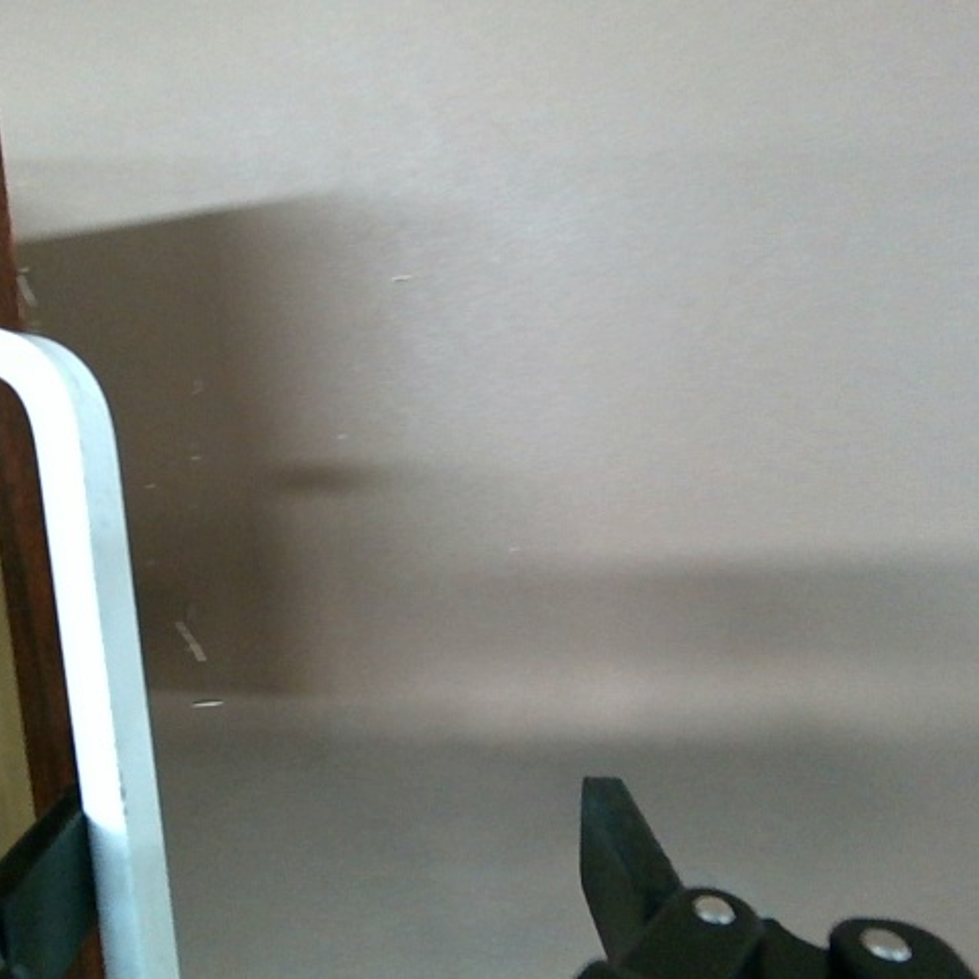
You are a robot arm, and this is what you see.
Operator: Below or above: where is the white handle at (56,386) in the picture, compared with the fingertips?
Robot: Above.
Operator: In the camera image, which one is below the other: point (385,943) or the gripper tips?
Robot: Point (385,943).
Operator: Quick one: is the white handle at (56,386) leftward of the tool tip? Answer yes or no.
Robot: Yes.
